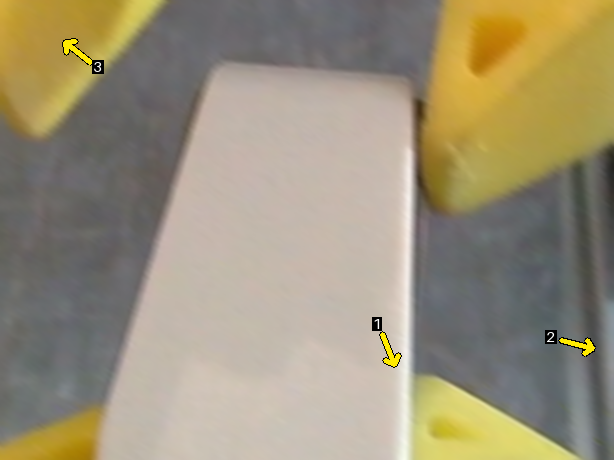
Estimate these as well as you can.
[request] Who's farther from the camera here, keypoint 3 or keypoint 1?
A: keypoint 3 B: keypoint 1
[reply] A: keypoint 3
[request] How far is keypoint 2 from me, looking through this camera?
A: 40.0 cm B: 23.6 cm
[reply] A: 40.0 cm
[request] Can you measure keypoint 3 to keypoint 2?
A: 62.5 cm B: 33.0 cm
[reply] B: 33.0 cm
